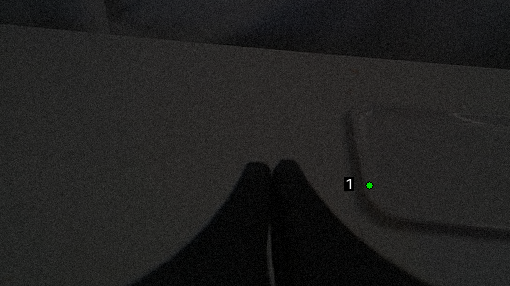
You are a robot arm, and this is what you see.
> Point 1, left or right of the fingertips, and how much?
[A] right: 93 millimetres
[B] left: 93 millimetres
[A]
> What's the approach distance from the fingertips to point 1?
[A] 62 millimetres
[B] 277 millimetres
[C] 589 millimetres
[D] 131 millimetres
[B]
